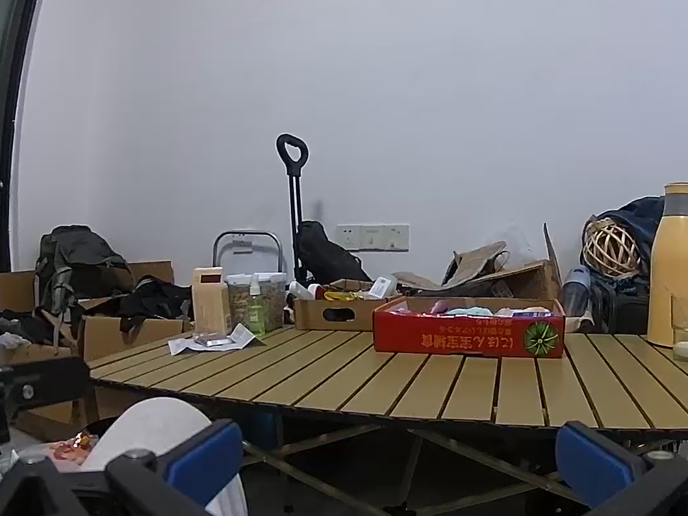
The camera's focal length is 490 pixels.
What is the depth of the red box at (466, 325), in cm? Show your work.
Actual span ≈ 31.9 cm
Opposite edges: (373, 324), (563, 328)
Span in pixels = √((563 − 373)² + (328 − 324)²) = 190 px
Distance = focal length × actual span / span in pixels = 490 × 31.9 / 190 = 82.3 cm
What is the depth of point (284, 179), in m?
1.658
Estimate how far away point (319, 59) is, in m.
1.565
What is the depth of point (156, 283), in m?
1.360
